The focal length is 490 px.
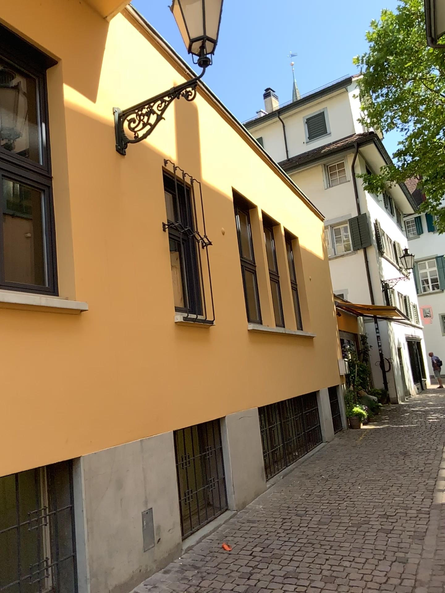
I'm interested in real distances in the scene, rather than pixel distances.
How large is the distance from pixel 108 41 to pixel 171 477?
4.03 m

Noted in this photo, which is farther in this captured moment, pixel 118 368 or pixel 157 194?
pixel 157 194

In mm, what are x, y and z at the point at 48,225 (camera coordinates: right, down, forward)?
(-1346, -541, 3805)

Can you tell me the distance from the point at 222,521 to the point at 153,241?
2878 mm

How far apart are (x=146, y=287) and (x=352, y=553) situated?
2.81m

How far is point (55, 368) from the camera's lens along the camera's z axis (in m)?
3.35

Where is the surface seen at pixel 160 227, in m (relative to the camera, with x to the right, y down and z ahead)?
(-0.63, -0.68, 4.91)

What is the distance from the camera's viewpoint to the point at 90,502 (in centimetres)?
349

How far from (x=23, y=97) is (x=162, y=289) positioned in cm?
202

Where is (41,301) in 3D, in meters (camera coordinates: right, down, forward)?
(-1.21, 0.04, 3.30)

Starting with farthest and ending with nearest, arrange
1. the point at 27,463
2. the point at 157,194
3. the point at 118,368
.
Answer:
the point at 157,194 > the point at 118,368 > the point at 27,463

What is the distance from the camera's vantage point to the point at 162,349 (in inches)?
181

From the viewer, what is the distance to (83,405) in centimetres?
355

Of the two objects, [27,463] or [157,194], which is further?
[157,194]

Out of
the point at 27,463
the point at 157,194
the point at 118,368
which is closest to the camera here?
the point at 27,463

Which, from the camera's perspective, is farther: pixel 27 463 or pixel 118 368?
pixel 118 368

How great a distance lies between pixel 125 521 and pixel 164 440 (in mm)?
784

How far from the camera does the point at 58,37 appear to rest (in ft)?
13.1

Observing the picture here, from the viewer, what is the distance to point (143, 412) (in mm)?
4184

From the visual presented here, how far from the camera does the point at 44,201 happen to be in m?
3.84

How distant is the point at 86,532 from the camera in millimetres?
3393

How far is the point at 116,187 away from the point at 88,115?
624mm

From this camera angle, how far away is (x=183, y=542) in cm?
437
